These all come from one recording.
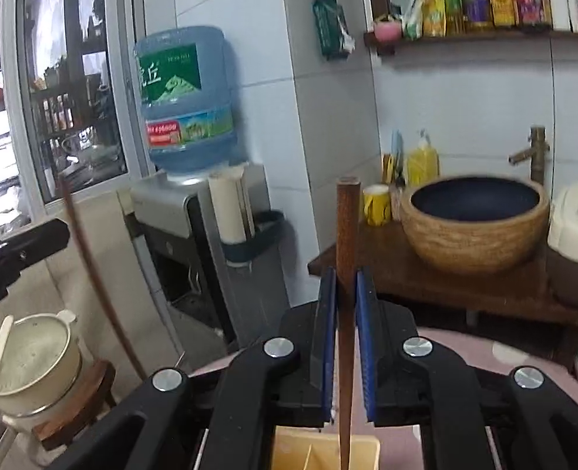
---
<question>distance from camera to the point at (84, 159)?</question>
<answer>From the look of it, the point at (84, 159) is 100.9 centimeters from the camera.</answer>
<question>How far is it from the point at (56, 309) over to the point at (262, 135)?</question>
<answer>The vector from the point at (56, 309) to the point at (262, 135) has a length of 81.8 centimeters.</answer>
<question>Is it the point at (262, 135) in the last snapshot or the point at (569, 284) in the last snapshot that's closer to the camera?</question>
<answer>Of the point at (262, 135) in the last snapshot and the point at (569, 284) in the last snapshot, the camera is closer to the point at (569, 284) in the last snapshot.</answer>
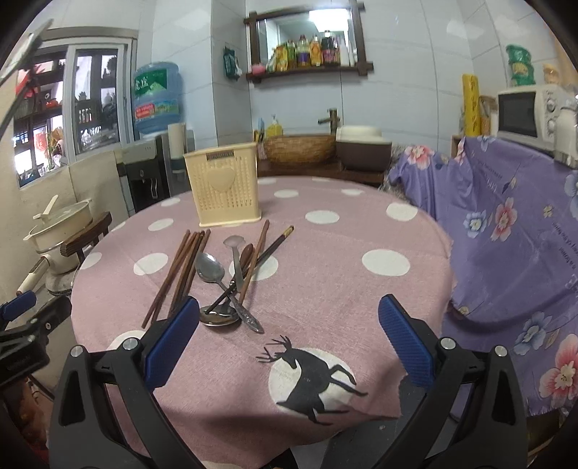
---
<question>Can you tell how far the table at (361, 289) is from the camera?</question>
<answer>Along the camera's viewing axis, the table at (361, 289) is 25.0 centimeters out.</answer>
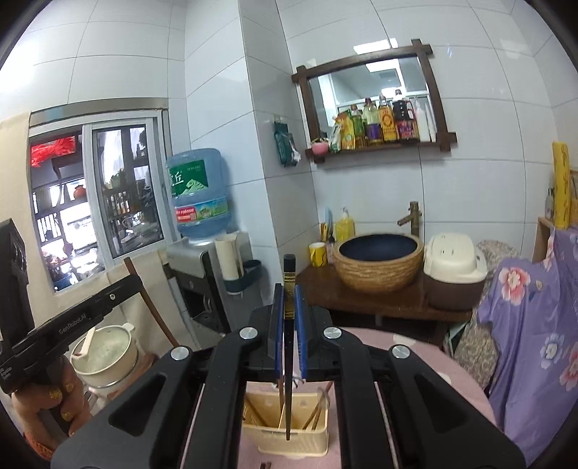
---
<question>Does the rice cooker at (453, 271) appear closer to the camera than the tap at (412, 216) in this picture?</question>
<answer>yes</answer>
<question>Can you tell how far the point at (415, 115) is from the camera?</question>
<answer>Relative to the camera, the point at (415, 115) sits at a depth of 74.2 centimeters.</answer>
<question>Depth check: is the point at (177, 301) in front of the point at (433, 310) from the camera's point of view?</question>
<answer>no</answer>
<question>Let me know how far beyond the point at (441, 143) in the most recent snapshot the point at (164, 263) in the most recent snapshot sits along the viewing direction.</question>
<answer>How much farther the point at (164, 263) in the most recent snapshot is than the point at (441, 143) in the most recent snapshot from the camera: 26.6 centimeters.</answer>
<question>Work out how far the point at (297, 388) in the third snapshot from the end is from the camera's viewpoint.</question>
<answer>The z-distance from the camera to the point at (297, 388) in the third snapshot from the end is 7.6 centimeters.</answer>
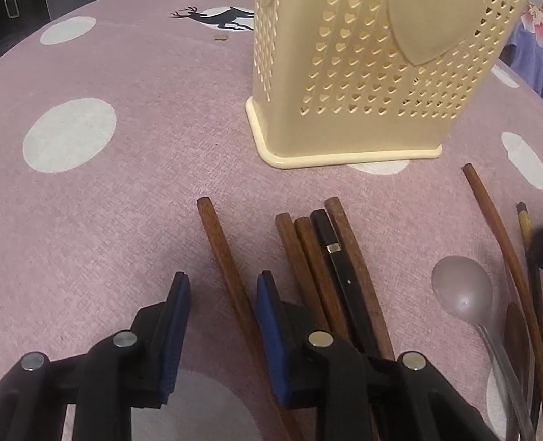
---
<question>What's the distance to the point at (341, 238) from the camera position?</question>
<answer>From where the picture was taken, the point at (341, 238) is about 14.6 centimeters away.</answer>
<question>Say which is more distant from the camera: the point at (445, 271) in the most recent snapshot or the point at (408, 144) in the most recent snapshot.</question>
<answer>In terms of distance to the camera, between the point at (445, 271) in the most recent snapshot and the point at (408, 144) in the most recent snapshot the larger belongs to the point at (408, 144) in the most recent snapshot.</answer>
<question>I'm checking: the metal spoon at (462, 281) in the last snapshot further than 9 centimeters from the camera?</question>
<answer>yes</answer>
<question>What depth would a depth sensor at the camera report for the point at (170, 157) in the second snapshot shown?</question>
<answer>The camera is separated from the point at (170, 157) in the second snapshot shown by 90.5 centimeters.</answer>
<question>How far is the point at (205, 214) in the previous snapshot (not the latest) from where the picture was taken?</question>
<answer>The camera is separated from the point at (205, 214) in the previous snapshot (not the latest) by 87.7 centimeters.</answer>
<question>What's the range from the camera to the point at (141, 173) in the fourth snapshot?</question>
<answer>Measured from the camera, the point at (141, 173) in the fourth snapshot is 15.5 centimeters away.</answer>
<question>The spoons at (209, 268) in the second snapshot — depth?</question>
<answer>Measured from the camera, the spoons at (209, 268) in the second snapshot is 28.7 centimeters away.</answer>
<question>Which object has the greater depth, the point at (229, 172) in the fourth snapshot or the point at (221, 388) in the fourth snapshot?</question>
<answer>Between the point at (229, 172) in the fourth snapshot and the point at (221, 388) in the fourth snapshot, the greater distance from the camera belongs to the point at (229, 172) in the fourth snapshot.</answer>
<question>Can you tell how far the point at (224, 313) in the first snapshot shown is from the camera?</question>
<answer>The point at (224, 313) in the first snapshot shown lies at roughly 101.1 centimeters from the camera.</answer>
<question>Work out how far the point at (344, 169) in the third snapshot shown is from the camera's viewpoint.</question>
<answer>The distance from the camera to the point at (344, 169) in the third snapshot shown comes out to 109.8 centimeters.</answer>
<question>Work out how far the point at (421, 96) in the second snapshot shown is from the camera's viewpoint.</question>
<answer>The z-distance from the camera to the point at (421, 96) in the second snapshot shown is 94.1 centimeters.</answer>
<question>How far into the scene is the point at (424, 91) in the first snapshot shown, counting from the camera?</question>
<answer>The camera is separated from the point at (424, 91) in the first snapshot shown by 101.2 centimeters.</answer>
